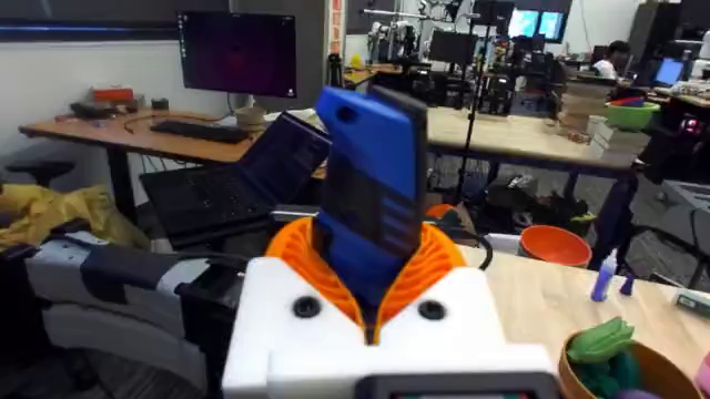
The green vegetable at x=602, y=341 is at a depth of 19 in.
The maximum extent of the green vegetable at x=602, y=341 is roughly 3 in.
